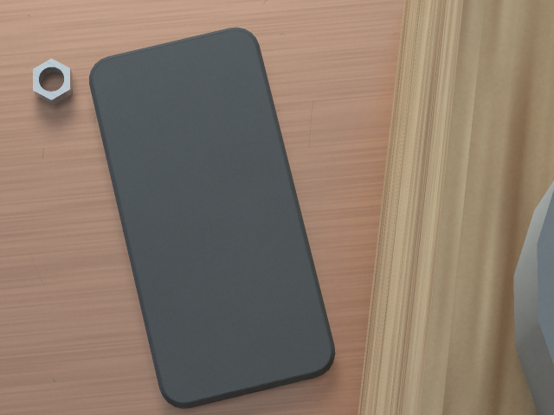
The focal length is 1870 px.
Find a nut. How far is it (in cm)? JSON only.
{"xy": [46, 70], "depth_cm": 80.1}
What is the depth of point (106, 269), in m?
0.789
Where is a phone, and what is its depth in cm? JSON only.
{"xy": [210, 218], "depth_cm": 78.5}
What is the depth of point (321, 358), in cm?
77.3
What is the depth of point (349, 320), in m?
0.784
